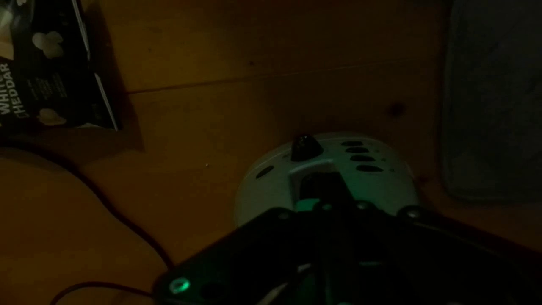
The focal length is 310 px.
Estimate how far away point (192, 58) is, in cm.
27.4
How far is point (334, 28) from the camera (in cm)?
26.5
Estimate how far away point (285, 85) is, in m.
0.28
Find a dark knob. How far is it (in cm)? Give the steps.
Pixel: (305, 149)
Edge pixels: (291, 147), (322, 147)
Span in pixels = 322 - 291 = 31 px
True span ≈ 2.2 cm
Distance from the camera = focal length · true span / span in pixels = 310 · 2.2 / 31 = 22.0 cm
